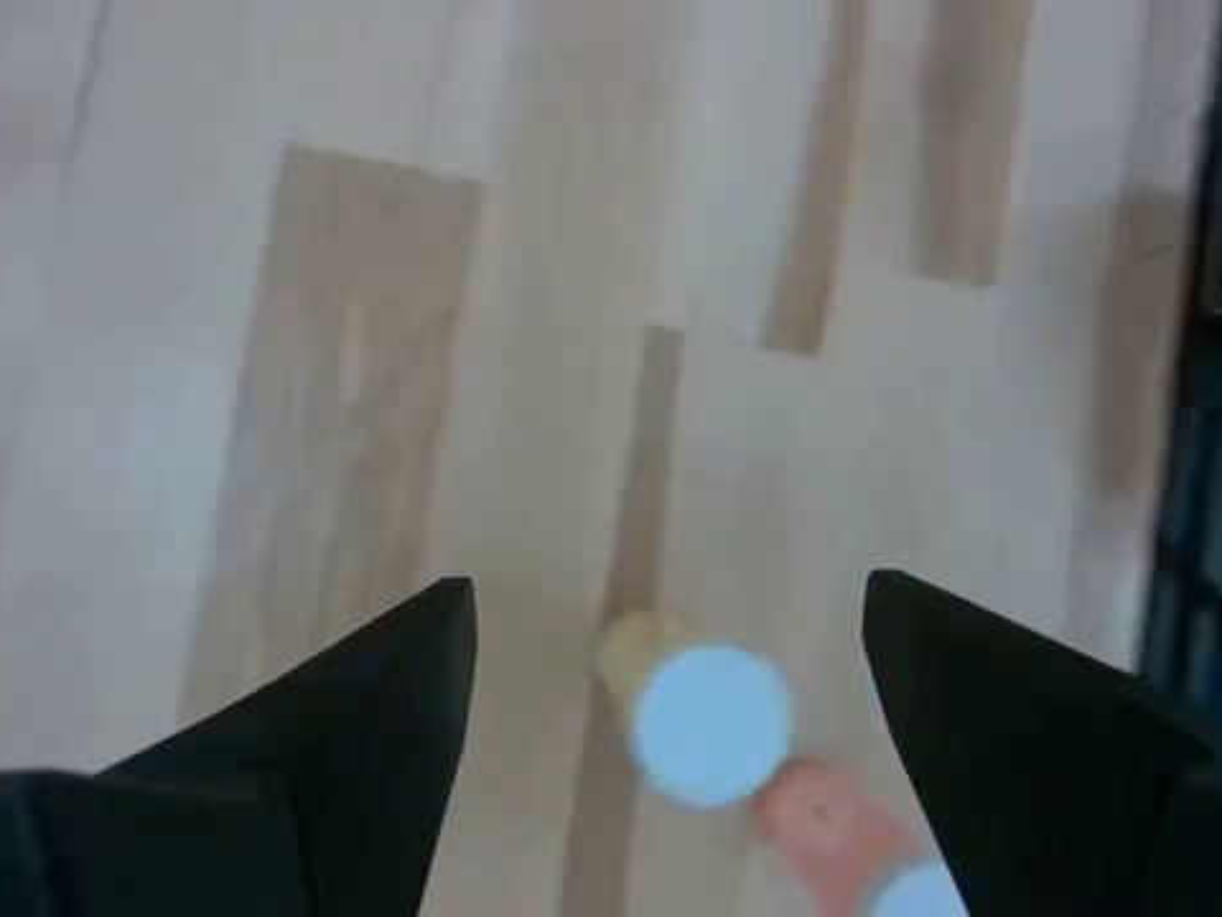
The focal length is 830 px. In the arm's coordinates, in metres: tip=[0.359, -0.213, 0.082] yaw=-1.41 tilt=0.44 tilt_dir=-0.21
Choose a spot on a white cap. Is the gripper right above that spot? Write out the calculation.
White cap: pixel (716, 699)
Where the gripper would land: (571, 567)
Error right in the picture ≈ 0.015 m
Error up in the picture ≈ -0.018 m
Picture right, in the arm's axes = (cos(yaw), sin(yaw)) = (cos(-1.41), sin(-1.41)) = (0.160, -0.987)
Picture up, in the arm's axes = (-sin(yaw), cos(yaw)) = (0.987, 0.160)
Move = error right × picture right + error up × picture up = 0.015 × (0.160, -0.987) + (-0.018) × (0.987, 0.160) = (-0.015, -0.018) m
New position = tip + move = (0.359, -0.213) + (-0.015, -0.018) = (0.344, -0.231) m
Length of the move = √((-0.015)² + (-0.018)²) = 0.023 m
Lined up (within 0.02 m)? 0.023 ≥ 0.02, so no
